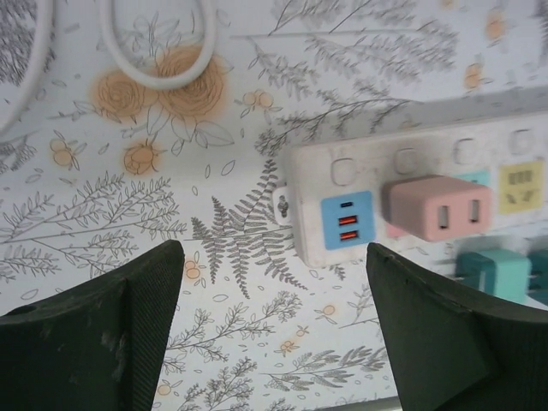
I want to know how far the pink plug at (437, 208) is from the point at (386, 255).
Approximately 6.4 centimetres.
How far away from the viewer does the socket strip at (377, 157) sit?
Approximately 20.6 centimetres.
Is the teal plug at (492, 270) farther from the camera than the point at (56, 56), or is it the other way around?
The teal plug at (492, 270).
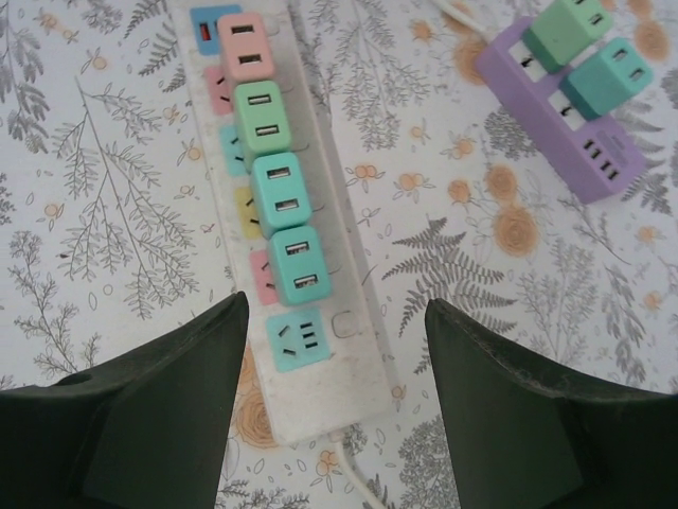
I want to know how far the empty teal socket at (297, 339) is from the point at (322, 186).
Approximately 10.0 centimetres.
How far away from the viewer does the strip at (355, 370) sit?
Approximately 26.3 centimetres.
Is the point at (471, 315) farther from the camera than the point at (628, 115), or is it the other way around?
The point at (628, 115).
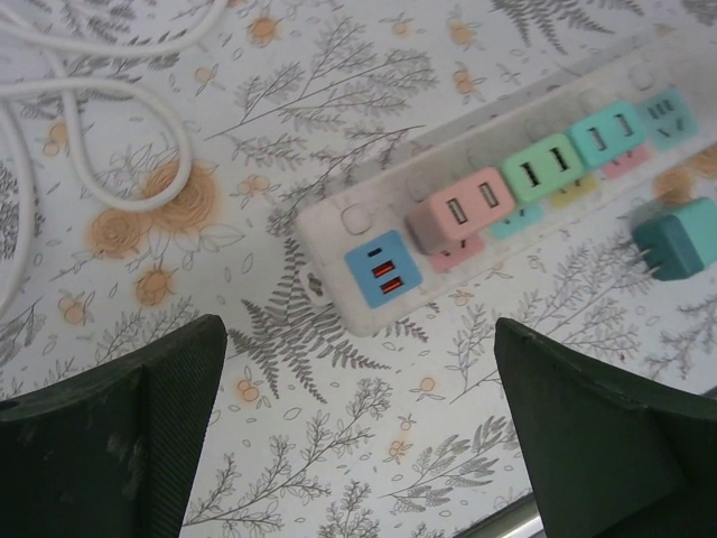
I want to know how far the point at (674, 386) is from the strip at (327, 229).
Approximately 25.7 centimetres.
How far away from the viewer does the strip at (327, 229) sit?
Approximately 24.1 centimetres.
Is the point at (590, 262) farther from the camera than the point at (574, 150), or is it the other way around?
The point at (590, 262).
